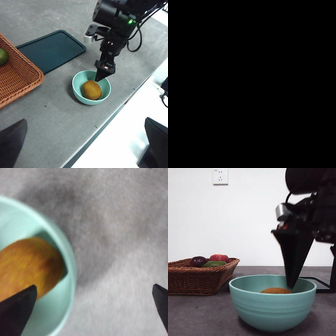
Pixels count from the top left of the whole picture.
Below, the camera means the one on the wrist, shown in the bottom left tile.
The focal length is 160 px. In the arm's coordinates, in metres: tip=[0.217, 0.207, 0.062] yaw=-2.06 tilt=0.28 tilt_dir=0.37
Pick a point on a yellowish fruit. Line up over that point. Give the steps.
Yellowish fruit: pixel (23, 269)
Spot straight below the gripper: (103, 272)
Offset right in the picture ~ -0.056 m
Offset up in the picture ~ 0.014 m
Picture right, in the arm's axes = (cos(yaw), sin(yaw)) = (cos(-2.06), sin(-2.06)) = (-0.470, -0.883)
Picture up, in the arm's axes = (-sin(yaw), cos(yaw)) = (0.883, -0.470)
Move = offset right * picture right + offset up * picture up = -0.056 * (-0.470, -0.883) + 0.014 * (0.883, -0.470) = (0.039, 0.043) m
New position = tip + move = (0.217, 0.207) + (0.039, 0.043) = (0.256, 0.250) m
Distance to move = sqrt(0.039**2 + 0.043**2) = 0.058 m
Lined up to begin with (within 0.02 m)? 0.058 >= 0.02, so no
